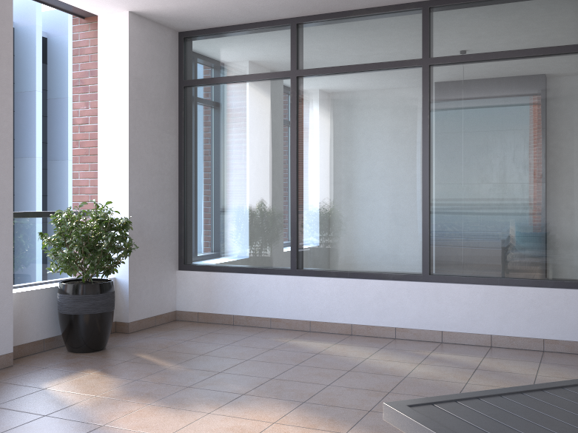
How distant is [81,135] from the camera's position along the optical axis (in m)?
6.13

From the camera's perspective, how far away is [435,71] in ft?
18.2

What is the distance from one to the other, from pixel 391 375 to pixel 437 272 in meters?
1.40

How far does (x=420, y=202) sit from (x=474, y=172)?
1.69 feet

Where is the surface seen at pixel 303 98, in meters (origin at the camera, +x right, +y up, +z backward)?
(0.14, 1.10, -6.07)

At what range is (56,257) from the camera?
16.5 feet

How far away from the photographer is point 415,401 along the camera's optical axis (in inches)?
89.5

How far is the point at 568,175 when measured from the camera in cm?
514

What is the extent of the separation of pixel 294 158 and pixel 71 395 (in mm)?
2972

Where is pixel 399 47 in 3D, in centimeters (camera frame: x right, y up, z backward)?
(96, 148, -569)

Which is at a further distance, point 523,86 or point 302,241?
point 302,241

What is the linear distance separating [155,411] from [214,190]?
309cm

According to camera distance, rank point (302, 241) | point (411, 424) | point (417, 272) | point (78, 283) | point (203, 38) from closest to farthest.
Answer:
1. point (411, 424)
2. point (78, 283)
3. point (417, 272)
4. point (302, 241)
5. point (203, 38)

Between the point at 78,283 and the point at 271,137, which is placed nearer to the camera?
the point at 78,283

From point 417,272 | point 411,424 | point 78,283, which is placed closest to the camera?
point 411,424

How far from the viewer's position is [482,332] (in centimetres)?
537

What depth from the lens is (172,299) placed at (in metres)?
6.54

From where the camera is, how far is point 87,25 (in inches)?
239

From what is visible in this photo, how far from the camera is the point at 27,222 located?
17.4 ft

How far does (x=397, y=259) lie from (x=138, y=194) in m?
2.42

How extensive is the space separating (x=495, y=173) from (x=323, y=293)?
1834 millimetres

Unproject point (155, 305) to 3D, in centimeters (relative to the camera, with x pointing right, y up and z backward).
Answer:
(-127, -85, -629)
